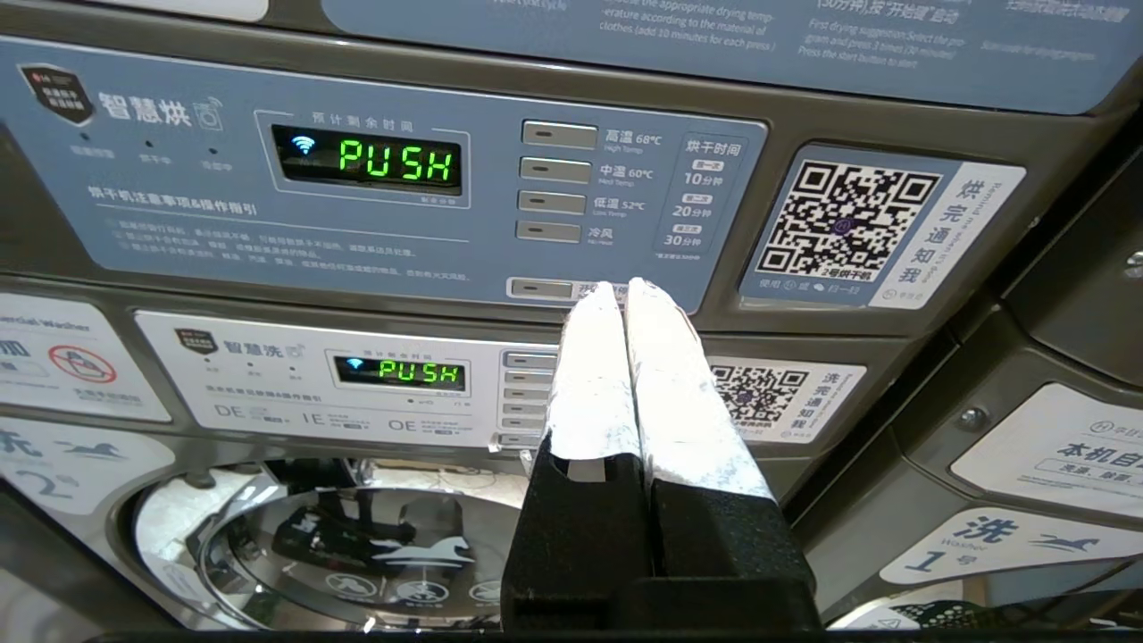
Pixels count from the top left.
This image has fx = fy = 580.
the green display longest dimension (centimetres) ... 6.8
camera-to-blue control panel distance (centimetres) ... 23.4
